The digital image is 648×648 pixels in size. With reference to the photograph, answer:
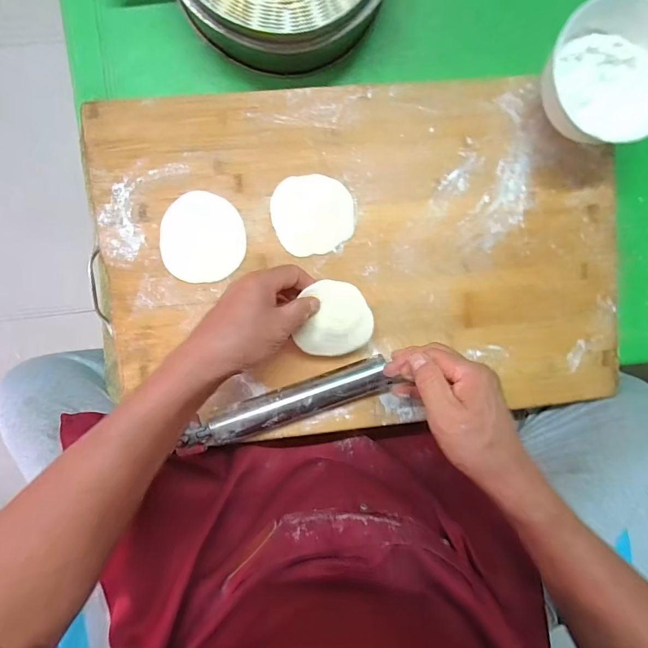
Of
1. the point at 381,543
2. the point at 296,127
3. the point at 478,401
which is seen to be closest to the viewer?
the point at 478,401

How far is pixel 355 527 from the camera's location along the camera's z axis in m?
0.380

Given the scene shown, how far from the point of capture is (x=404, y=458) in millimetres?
524

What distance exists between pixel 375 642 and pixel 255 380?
0.876ft

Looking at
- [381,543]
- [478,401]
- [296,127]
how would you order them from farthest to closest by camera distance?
[296,127], [381,543], [478,401]

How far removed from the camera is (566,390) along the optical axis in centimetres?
47.8

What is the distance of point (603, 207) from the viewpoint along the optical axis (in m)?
0.463

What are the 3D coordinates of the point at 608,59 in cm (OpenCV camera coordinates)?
(29.7, -27.6, 41.4)

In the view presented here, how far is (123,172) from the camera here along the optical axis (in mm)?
425

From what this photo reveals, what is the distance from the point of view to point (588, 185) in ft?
1.515

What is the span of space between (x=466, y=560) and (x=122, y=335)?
17.60 inches

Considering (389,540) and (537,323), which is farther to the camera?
(537,323)

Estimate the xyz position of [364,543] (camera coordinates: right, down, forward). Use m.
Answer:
(0.038, 0.206, 0.372)

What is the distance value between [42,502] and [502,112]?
559 millimetres

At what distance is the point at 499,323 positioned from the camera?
473 mm

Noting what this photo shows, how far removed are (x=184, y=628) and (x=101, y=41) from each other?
0.615 meters

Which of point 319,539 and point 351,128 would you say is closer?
point 319,539

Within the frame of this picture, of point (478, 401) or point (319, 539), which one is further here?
point (319, 539)

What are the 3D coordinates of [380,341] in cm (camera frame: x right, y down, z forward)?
(6.6, 2.0, 46.6)

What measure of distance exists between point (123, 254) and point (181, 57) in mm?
235

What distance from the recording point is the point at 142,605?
0.382 metres

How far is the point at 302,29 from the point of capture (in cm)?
39.8

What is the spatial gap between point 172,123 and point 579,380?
1.807 feet
